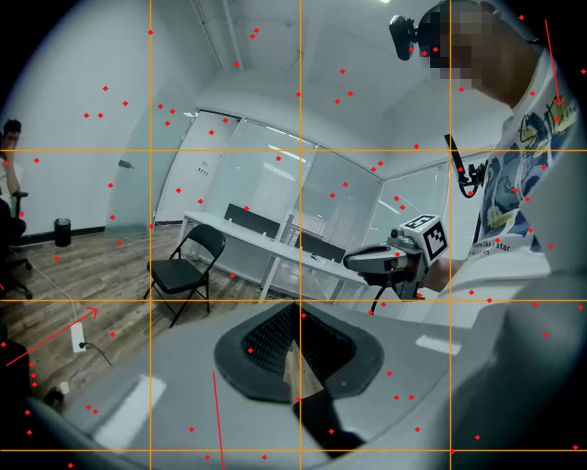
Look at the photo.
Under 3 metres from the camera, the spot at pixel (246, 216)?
yes
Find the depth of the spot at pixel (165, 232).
2.13 metres
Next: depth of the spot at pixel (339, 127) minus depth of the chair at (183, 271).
0.95 metres
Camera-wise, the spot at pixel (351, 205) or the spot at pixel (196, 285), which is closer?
the spot at pixel (196, 285)
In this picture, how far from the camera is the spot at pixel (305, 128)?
1.86 metres
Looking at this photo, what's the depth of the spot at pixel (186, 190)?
2.72 metres
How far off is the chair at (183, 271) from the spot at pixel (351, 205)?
2.26 metres
